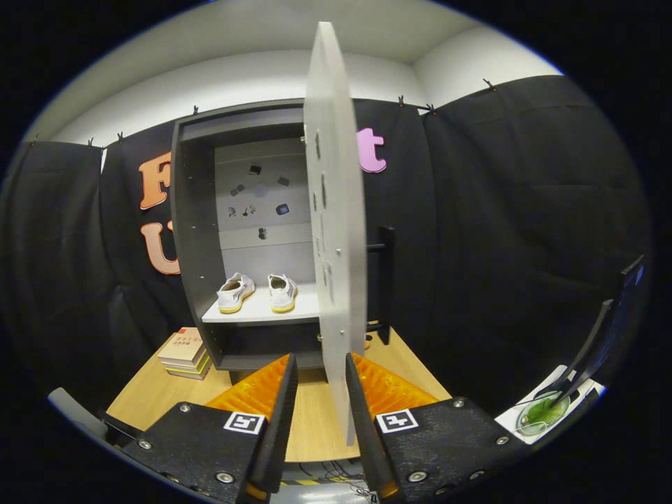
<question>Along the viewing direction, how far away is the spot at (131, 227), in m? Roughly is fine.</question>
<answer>0.79m.</answer>
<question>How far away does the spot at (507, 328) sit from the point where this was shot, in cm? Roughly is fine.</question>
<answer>72cm.</answer>
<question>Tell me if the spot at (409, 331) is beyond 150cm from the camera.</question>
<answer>No.</answer>
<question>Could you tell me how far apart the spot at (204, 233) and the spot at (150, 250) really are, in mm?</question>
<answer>546mm.</answer>
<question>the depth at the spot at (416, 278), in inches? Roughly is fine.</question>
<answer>42in.</answer>
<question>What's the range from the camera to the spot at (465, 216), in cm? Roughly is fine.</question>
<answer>92cm.</answer>
